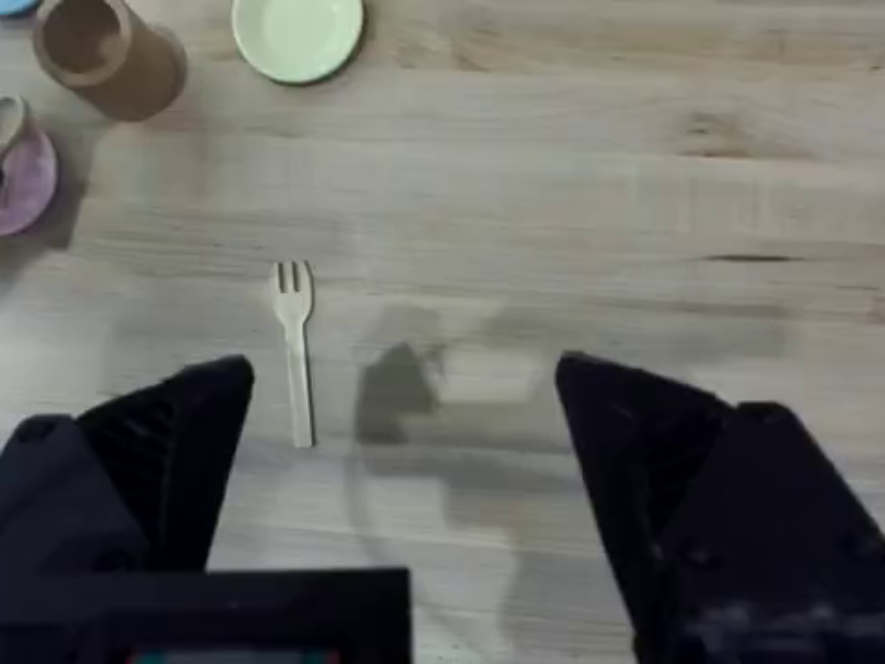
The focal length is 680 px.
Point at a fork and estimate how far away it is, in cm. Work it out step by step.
Pixel: (292, 347)
Opposite edges: (292, 260), (294, 443)
Span in pixels = √((294 - 292)² + (443 - 260)²) = 183 px
Actual span ≈ 10.9 cm
Depth = focal length · actual span / span in pixels = 680 · 10.9 / 183 = 40.5 cm
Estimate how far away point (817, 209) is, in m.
0.385
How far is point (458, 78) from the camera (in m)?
0.406
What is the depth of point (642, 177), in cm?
39.4
